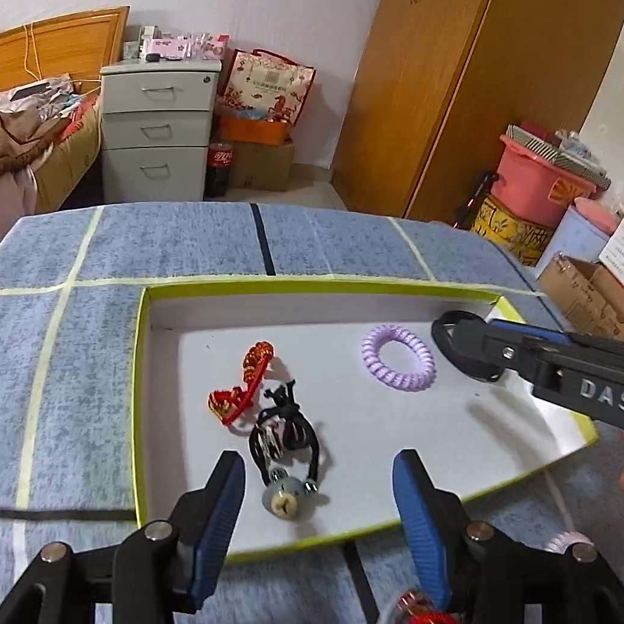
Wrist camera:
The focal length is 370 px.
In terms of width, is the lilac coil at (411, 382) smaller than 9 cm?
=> Yes
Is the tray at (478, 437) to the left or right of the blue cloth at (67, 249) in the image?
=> Right
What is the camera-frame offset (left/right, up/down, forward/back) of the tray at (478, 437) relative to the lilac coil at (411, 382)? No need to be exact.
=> Right: 4 cm, then down: 4 cm, then back: 1 cm
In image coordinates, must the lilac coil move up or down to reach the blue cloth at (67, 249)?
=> Up
